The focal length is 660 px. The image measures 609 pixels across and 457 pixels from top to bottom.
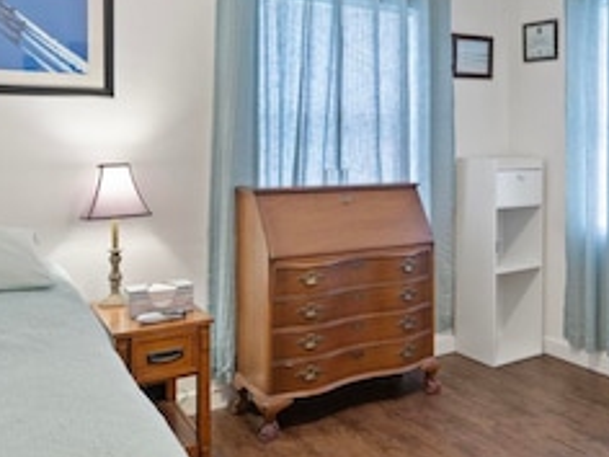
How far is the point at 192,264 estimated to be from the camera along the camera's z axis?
331cm

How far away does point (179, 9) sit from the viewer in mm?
3127

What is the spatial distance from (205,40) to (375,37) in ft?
2.74

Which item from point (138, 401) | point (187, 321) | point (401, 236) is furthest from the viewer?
point (401, 236)

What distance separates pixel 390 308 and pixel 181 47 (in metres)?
1.55

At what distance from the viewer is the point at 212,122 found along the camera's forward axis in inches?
128

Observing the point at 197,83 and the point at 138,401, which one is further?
the point at 197,83

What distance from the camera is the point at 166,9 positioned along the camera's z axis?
3.11 m

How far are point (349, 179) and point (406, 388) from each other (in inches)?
43.3

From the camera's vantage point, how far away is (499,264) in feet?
12.1

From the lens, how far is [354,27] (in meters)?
3.35

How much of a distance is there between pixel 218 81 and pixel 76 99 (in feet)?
1.91

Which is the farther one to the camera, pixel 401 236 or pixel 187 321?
pixel 401 236

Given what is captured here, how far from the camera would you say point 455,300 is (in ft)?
12.8

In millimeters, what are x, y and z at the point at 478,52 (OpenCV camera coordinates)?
(1063, -1073, 3830)

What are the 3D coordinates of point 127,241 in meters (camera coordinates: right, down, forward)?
(-0.71, 0.03, 3.17)

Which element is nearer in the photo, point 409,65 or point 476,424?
point 476,424

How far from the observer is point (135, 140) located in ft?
10.3

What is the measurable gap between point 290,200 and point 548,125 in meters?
1.63

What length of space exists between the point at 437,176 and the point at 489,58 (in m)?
0.89

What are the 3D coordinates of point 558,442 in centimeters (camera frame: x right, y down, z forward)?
(107, 89, 272)

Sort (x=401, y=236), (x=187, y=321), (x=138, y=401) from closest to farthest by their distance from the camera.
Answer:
(x=138, y=401) < (x=187, y=321) < (x=401, y=236)

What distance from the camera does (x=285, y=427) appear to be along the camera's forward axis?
3.15m
